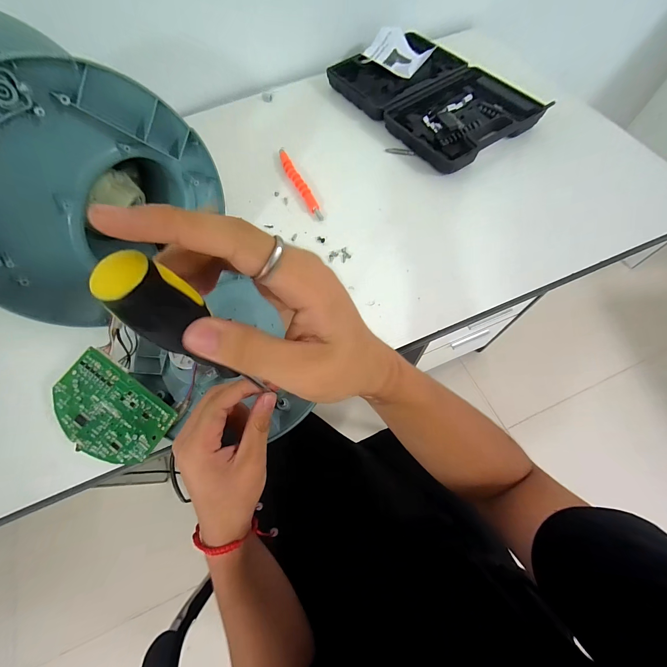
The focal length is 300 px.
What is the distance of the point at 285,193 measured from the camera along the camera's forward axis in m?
0.48

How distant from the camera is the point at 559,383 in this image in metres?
0.98

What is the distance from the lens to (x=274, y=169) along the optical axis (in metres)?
0.50

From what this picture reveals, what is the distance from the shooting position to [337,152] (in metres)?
0.51

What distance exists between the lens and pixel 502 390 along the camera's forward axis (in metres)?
1.03

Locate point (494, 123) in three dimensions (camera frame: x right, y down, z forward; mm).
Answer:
(253, -330, 471)

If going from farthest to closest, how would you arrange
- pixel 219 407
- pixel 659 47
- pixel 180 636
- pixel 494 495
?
pixel 659 47, pixel 180 636, pixel 494 495, pixel 219 407

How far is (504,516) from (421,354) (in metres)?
0.53

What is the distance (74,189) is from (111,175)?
0.07 m

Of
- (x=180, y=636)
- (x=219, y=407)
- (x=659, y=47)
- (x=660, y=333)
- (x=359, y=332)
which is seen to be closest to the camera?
(x=359, y=332)

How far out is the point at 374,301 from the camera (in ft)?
1.27

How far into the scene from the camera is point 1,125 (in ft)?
0.74

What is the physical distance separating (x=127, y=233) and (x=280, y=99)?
62.5 centimetres

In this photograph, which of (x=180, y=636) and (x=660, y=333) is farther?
(x=660, y=333)

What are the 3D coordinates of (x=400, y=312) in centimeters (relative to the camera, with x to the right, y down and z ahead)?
(8.6, -2.7, 38.2)

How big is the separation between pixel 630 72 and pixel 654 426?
4.064 feet

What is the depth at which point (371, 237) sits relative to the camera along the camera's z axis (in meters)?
0.43

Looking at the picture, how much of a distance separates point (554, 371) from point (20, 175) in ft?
4.16

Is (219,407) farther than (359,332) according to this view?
Yes

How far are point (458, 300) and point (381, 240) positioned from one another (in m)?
0.14

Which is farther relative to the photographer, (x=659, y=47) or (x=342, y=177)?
(x=659, y=47)

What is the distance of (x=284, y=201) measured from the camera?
47.3 centimetres

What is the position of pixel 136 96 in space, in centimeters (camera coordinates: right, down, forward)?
(-18.0, -21.6, 27.3)
